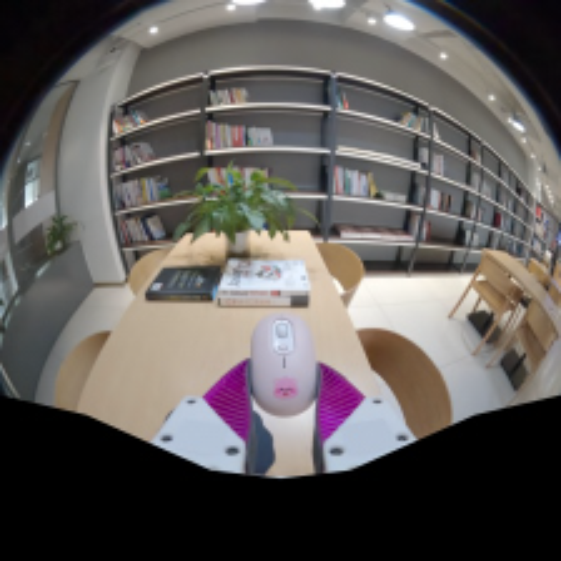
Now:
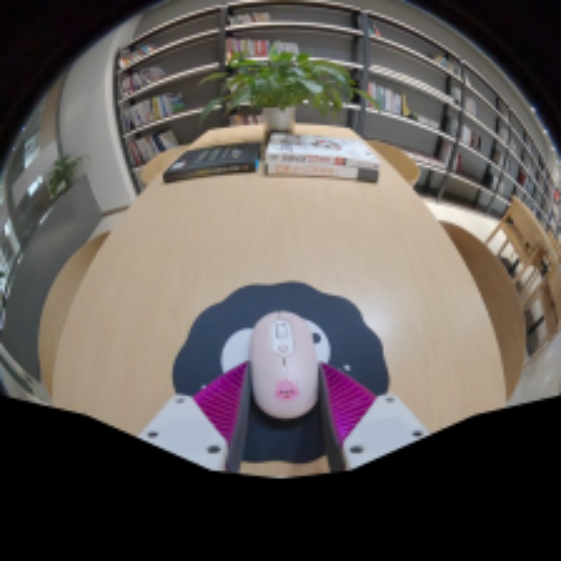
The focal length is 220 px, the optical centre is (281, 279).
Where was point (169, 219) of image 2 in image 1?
[150, 339]
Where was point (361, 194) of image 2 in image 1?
[290, 321]
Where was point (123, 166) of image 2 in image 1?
[114, 244]
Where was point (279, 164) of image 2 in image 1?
[228, 298]
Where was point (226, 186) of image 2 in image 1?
[190, 314]
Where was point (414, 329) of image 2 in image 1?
[300, 428]
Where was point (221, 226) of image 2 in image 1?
[184, 352]
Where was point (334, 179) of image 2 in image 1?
[271, 306]
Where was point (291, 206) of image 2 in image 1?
[232, 338]
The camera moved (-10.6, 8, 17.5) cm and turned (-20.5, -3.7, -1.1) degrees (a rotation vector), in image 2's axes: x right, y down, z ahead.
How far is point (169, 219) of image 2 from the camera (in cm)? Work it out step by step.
Same point in image 1: (150, 339)
Lens distortion: too large to triangulate
Depth: about 36.5 cm
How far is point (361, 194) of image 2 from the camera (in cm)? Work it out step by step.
Same point in image 1: (290, 321)
Lens distortion: too large to triangulate
Depth: about 41.3 cm
